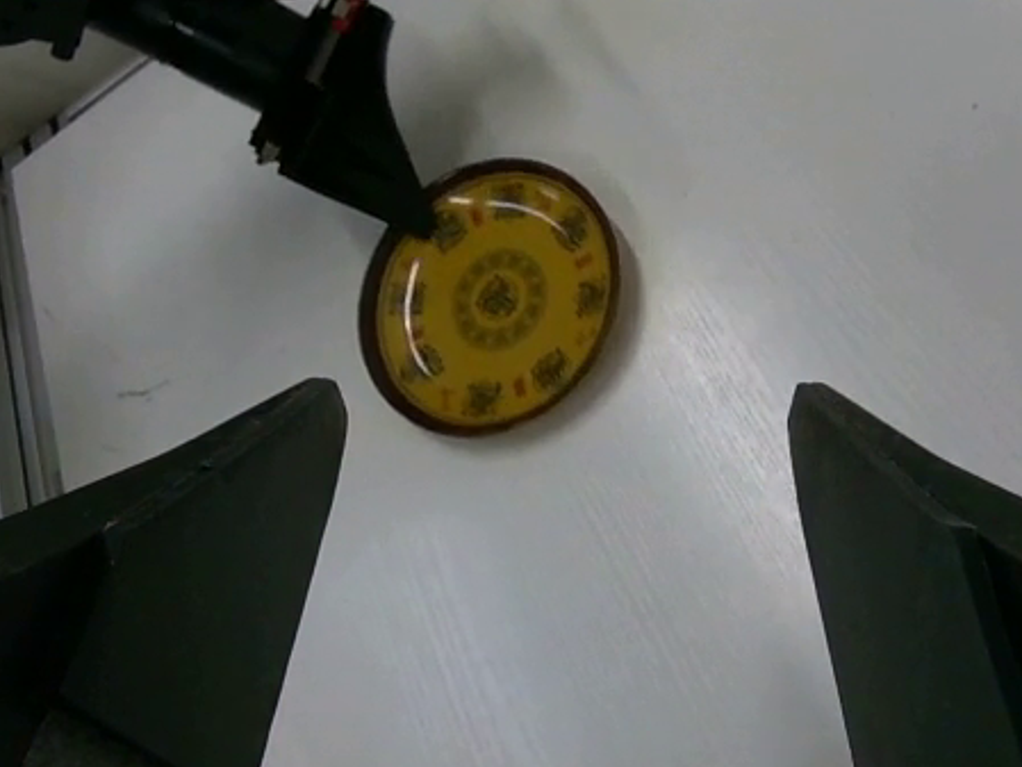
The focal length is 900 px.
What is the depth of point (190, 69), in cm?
43.8
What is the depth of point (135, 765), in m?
0.085
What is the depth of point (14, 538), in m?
0.082
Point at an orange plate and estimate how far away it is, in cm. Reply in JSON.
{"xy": [490, 315], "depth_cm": 46.8}
